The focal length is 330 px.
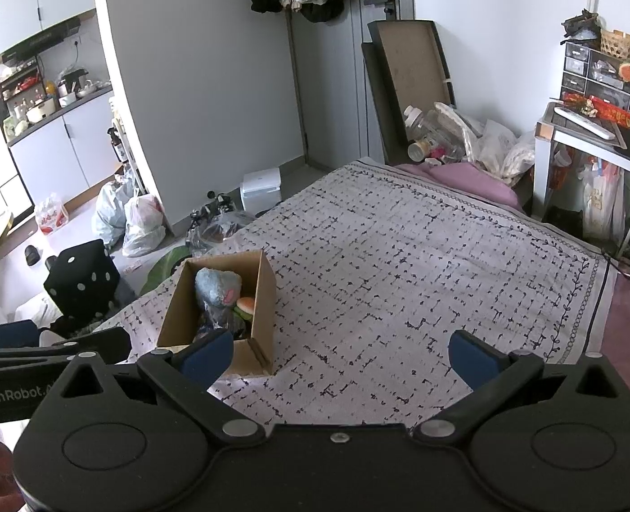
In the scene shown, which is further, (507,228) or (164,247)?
(164,247)

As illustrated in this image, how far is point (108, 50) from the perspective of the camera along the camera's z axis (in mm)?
1084

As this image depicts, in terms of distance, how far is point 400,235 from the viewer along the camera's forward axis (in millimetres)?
690

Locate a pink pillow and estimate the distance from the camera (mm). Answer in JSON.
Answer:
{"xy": [470, 178], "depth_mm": 815}

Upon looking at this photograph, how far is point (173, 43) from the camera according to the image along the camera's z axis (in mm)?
1182

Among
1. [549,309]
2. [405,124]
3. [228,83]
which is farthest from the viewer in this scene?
[228,83]

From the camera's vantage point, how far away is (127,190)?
5.115ft

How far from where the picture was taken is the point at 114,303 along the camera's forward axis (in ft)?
4.294

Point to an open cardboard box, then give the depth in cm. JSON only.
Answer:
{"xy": [263, 305], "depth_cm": 51.4}

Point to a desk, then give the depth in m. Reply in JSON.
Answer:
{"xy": [609, 142], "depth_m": 0.460}

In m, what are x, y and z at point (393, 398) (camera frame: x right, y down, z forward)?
(0.104, 0.196, 0.423)

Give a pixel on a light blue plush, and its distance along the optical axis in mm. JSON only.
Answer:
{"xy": [215, 287], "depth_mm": 531}

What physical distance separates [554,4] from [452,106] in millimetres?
583

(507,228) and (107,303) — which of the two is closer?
(507,228)

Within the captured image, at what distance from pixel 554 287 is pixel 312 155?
1701 millimetres

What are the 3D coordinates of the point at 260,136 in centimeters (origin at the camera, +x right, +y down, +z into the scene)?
(-30.8, -65.6, 175.5)

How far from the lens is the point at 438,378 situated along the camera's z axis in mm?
431

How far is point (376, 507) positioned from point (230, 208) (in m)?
1.643

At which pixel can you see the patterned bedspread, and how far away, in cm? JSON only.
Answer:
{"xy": [398, 269], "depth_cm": 62.1}

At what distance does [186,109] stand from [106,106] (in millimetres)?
1264

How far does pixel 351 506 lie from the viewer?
3.7 cm

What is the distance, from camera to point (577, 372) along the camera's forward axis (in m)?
0.058
